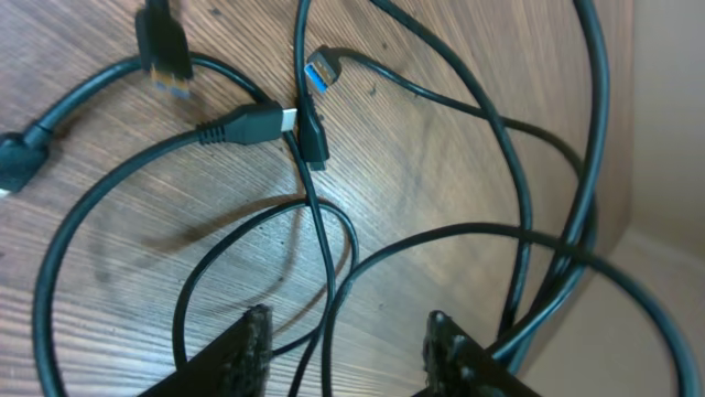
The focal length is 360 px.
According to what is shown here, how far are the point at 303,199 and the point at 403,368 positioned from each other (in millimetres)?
290

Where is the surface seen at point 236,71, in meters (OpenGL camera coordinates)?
(-0.057, 0.063, -0.175)

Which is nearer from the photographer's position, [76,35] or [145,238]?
[76,35]

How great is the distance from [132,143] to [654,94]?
62.5 cm

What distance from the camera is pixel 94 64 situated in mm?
144

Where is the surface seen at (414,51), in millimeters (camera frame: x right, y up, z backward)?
(41, 100, -241)

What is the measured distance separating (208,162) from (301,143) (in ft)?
0.17

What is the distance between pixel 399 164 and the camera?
275 mm

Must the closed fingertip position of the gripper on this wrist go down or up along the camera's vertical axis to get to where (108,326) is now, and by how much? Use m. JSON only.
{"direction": "down", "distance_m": 0.035}

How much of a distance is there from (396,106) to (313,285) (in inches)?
5.70

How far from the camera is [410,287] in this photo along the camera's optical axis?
35.7 cm

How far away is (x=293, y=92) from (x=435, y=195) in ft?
0.56

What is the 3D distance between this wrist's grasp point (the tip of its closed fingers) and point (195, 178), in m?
0.13

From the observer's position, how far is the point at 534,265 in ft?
1.80

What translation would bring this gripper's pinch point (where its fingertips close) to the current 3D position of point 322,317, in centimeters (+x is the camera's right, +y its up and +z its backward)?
(-2.5, -6.2, -19.7)

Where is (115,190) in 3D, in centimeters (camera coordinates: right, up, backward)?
(-11.2, 0.4, -16.6)

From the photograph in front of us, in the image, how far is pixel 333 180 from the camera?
243 millimetres

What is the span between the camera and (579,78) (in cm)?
39.5

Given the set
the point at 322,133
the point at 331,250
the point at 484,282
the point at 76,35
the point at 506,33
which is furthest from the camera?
the point at 484,282

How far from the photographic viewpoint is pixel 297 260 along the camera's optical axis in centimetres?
25.3

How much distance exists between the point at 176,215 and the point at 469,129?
24.1 cm

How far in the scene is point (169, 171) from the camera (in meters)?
0.18

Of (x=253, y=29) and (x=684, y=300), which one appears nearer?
(x=253, y=29)

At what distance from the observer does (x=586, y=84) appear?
1.342ft

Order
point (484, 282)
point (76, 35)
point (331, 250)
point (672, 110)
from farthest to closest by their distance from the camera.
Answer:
point (672, 110)
point (484, 282)
point (331, 250)
point (76, 35)

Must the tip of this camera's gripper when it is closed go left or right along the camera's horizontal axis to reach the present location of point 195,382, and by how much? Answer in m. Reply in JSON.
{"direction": "left", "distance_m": 0.024}

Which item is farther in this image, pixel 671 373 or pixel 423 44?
pixel 671 373
